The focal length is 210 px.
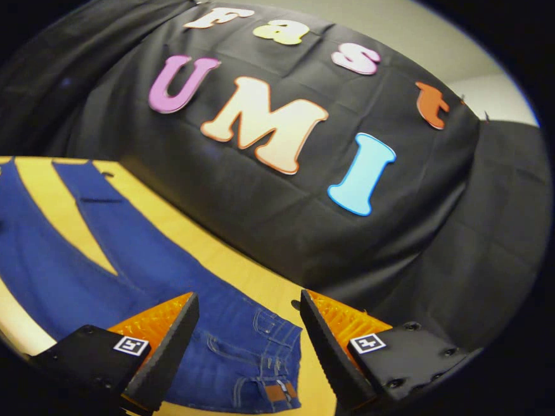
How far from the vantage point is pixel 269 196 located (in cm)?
62.7

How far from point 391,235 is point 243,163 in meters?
0.607

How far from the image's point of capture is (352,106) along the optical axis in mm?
592

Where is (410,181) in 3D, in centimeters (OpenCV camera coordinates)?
(50.6, -10.9, 63.5)

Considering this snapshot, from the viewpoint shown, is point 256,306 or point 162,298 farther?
point 256,306

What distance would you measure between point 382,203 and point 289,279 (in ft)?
1.478

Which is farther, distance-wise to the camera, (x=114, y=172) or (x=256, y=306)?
(x=114, y=172)

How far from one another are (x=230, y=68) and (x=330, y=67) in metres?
0.370

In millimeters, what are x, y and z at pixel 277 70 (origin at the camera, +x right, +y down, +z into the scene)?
(21, -546, 558)

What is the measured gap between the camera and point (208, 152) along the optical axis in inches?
23.46

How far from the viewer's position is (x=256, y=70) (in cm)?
55.3

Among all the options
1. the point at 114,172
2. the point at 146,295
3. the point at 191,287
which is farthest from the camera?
the point at 114,172

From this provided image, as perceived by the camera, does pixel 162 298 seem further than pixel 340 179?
No

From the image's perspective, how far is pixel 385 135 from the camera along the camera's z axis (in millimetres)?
614

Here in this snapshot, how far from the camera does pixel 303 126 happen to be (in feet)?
1.954

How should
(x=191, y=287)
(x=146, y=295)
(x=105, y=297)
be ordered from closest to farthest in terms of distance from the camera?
(x=105, y=297) → (x=146, y=295) → (x=191, y=287)

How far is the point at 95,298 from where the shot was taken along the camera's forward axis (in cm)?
18.5

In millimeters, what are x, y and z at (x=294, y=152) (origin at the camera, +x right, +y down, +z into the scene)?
(55, -195, 606)

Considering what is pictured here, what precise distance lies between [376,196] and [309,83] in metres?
0.492

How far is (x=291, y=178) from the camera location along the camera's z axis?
0.617m

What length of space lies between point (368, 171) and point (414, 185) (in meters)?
0.219

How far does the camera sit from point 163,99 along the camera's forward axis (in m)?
0.538

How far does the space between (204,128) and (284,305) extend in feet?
2.195
